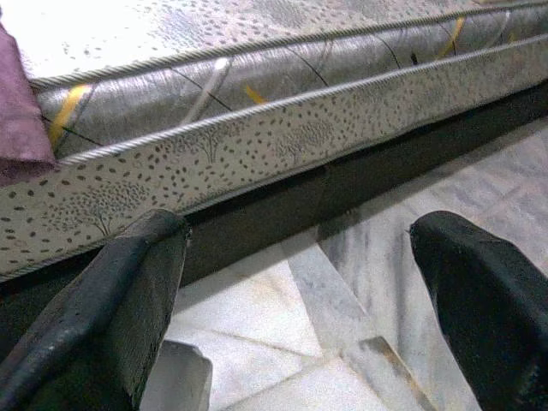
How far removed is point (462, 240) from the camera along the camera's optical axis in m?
0.079

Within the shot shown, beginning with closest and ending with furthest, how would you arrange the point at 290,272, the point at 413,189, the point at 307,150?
the point at 307,150 → the point at 290,272 → the point at 413,189

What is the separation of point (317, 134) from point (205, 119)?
20.2 cm

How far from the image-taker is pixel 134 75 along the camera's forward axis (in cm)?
34.6

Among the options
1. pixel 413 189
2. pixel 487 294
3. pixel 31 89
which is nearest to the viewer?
pixel 487 294

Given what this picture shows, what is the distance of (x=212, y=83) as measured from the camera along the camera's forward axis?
38.7cm

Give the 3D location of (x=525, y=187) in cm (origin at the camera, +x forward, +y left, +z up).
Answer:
(97.5, -70.7, 3.9)

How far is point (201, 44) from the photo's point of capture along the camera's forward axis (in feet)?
1.305

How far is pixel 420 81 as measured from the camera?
23.60 inches

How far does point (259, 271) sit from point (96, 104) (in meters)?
0.467

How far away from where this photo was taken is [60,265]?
0.429 m

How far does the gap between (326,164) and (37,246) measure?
0.457 metres

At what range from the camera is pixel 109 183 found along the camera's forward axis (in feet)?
1.232

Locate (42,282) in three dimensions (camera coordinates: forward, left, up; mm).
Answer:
(418, 277, -99)

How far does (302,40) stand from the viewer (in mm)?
433

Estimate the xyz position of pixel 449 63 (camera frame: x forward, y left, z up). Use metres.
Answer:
(0.611, -0.309, 0.241)

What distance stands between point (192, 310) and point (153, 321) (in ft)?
1.961

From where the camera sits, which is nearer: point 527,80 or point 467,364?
point 467,364

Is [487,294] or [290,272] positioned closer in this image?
[487,294]

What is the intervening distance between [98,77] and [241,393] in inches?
19.61

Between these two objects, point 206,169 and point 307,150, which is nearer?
point 206,169

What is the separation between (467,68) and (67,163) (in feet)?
2.272

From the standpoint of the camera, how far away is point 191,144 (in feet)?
1.328
